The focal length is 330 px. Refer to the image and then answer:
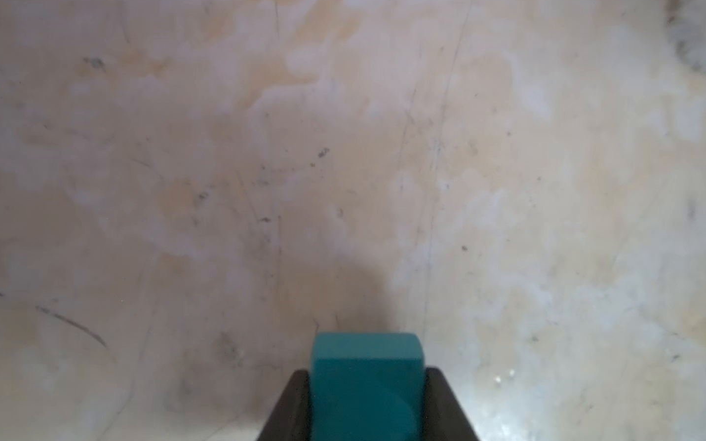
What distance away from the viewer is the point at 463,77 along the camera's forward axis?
0.114m

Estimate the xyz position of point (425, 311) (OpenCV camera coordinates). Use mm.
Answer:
(25, 29, 116)

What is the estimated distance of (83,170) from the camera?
0.106m

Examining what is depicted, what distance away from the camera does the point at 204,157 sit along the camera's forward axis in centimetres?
10.9

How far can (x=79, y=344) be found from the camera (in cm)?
10.8

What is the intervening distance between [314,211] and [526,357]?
0.293ft

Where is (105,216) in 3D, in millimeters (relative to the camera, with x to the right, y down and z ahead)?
(-78, -2, 107)

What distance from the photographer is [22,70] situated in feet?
0.341

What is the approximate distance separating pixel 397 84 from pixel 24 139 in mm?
120

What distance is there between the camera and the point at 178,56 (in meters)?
0.107

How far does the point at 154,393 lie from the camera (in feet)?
0.362

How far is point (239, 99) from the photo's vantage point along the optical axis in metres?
0.109

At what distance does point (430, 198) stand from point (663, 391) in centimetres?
11.2

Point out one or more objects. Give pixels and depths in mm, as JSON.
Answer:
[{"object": "teal block", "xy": [365, 420], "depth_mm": 90}]

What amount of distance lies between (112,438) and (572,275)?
0.161 meters
